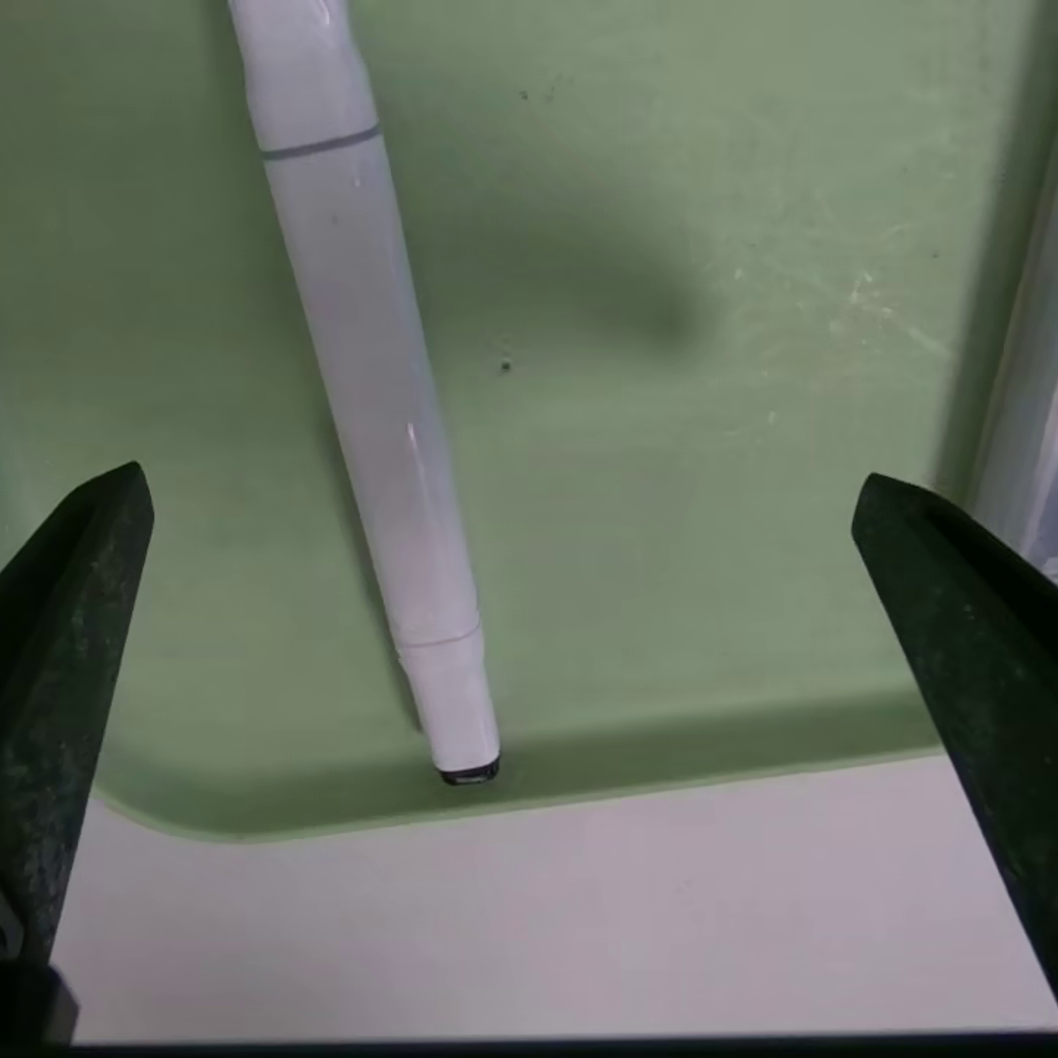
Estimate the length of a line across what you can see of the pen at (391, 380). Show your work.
Real size: about 1.5 cm
Opposite edges: (328, 397), (430, 371)
Size in the image = sqrt((430 - 328)^2 + (397 - 371)^2) = 105 px
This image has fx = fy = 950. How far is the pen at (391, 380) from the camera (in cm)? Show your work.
Depth = focal length * real size / size in the image = 950 * 1.5 / 105 = 13.6 cm
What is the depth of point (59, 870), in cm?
8.9
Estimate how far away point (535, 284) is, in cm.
14.5
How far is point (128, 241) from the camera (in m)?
0.138
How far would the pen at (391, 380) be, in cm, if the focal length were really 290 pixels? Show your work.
Depth = focal length * real size / size in the image = 290 * 1.5 / 105 = 4.1 cm
